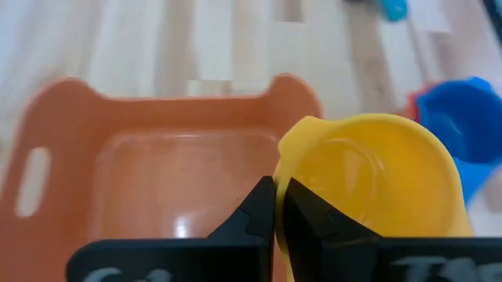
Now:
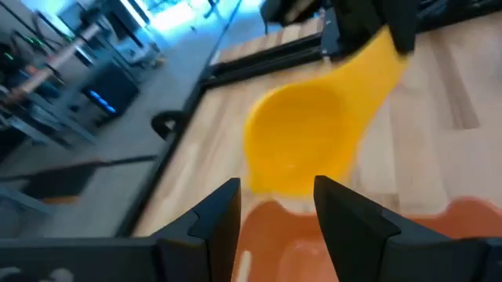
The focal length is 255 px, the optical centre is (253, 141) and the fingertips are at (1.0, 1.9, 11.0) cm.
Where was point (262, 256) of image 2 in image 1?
[66, 154]
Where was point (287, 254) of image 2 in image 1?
[106, 151]
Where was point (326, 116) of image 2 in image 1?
out of view
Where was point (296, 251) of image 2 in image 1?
[119, 147]
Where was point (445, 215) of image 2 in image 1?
[267, 95]
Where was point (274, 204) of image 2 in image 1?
[77, 85]
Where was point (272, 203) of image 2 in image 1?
[73, 84]
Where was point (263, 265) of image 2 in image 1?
[69, 165]
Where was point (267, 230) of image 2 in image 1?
[73, 121]
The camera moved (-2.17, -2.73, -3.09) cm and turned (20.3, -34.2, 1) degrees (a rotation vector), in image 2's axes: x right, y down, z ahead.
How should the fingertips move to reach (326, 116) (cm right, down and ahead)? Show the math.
Same point in image 1: out of view, so can't triangulate
Estimated depth ~ 15.1 cm
Right of the camera = (x - centre x) * depth / focal length = (326 - 253) * 15.1 / 255 = 4.3 cm
Down from the camera = (y - centre y) * depth / focal length = (116 - 141) * 15.1 / 255 = -1.5 cm
Offset = (right, down, depth) - fingertips = (4.3, -1.5, 15.1) - (1.0, 1.9, 11.0) = (3.3, -3.4, 4.1) cm
Would the fingertips close on that exact spot? no
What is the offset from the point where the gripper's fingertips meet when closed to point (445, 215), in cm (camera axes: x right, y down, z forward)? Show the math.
Same point in image 1: (267, 95)
Lens distortion: small
With the camera's turn undone = (267, 95) rotated by (-20.3, 34.2, -1) degrees = (449, 187)
Parallax in y = 187 - 215 = -28 px
Pixels from centre = 187 - 141 = 46 px
Depth = (focal length * move down - pixels from centre * move ahead) / parallax = (255 * (-2.73) - 46 * (-3.09)) / (-28) = (-696.15 - (-142.14)) / (-28) = -554.01 / (-28) = 19.8 cm
Right of the camera ~ 15.1 cm
Down from the camera ~ 5.8 cm
Offset = (right, down, depth) - fingertips = (15.1, 5.8, 19.8) - (1.0, 1.9, 11.0) = (14.1, 3.9, 8.8) cm
Would the fingertips close on that exact spot? no
